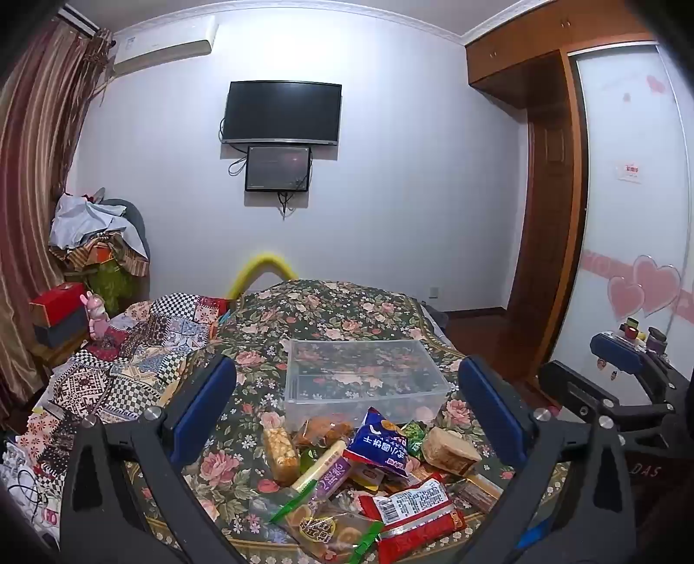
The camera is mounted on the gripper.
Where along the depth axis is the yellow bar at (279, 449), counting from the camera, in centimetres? 28.2 centimetres.
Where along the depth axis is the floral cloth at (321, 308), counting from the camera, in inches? 34.4 inches.
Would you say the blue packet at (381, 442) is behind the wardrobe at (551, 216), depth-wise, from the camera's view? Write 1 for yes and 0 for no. 0
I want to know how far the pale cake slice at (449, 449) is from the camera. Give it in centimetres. 27.1 centimetres.
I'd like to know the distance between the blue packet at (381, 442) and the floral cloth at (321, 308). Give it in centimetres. 61.4 centimetres.
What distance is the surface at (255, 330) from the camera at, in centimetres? 73.1 centimetres.
